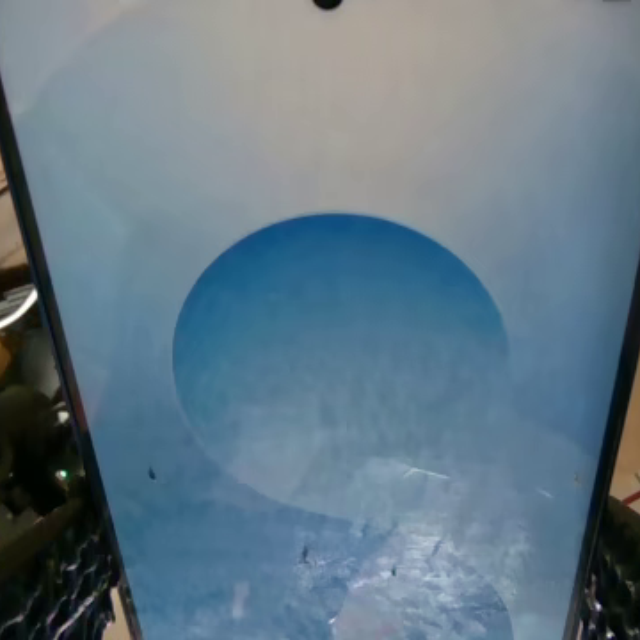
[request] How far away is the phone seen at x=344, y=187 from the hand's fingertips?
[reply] 5.6 cm
